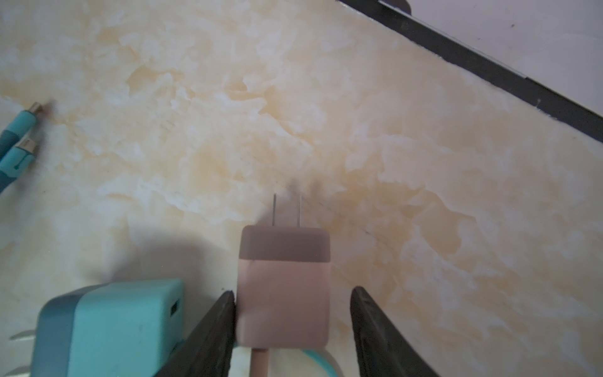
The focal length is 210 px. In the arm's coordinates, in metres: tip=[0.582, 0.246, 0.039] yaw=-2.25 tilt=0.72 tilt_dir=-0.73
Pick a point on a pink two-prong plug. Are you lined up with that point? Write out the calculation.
Pink two-prong plug: at (283, 286)
Where the gripper would land if lowered straight down: (290, 299)
Offset right in the picture ≈ -0.003 m
Offset up in the picture ≈ 0.005 m
Picture right, in the arm's axes = (cos(yaw), sin(yaw)) = (cos(-2.25), sin(-2.25)) = (-0.628, -0.778)
Picture up, in the arm's axes = (-sin(yaw), cos(yaw)) = (0.778, -0.628)
Move = offset right × picture right + offset up × picture up = -0.003 × (-0.628, -0.778) + 0.005 × (0.778, -0.628) = (0.006, -0.001) m
Goal = tip + move = (0.582, 0.246) + (0.006, -0.001) = (0.588, 0.245) m
Length of the move = √(0.006² + (-0.001)²) = 0.006 m
Lined up (within 0.02 m)? 0.006 < 0.02, so yes
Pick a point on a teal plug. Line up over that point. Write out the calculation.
Teal plug: at (111, 326)
Where the gripper would land if lowered straight down: (290, 299)
Offset right in the picture ≈ -0.074 m
Offset up in the picture ≈ -0.008 m
Picture right, in the arm's axes = (cos(yaw), sin(yaw)) = (cos(-2.25), sin(-2.25)) = (-0.628, -0.778)
Picture up, in the arm's axes = (-sin(yaw), cos(yaw)) = (0.778, -0.628)
Move = offset right × picture right + offset up × picture up = -0.074 × (-0.628, -0.778) + (-0.008) × (0.778, -0.628) = (0.040, 0.063) m
Goal = tip + move = (0.582, 0.246) + (0.040, 0.063) = (0.622, 0.309) m
Length of the move = √(0.040² + 0.063²) = 0.075 m
Lined up to begin with (within 0.02 m)? 0.075 ≥ 0.02, so no
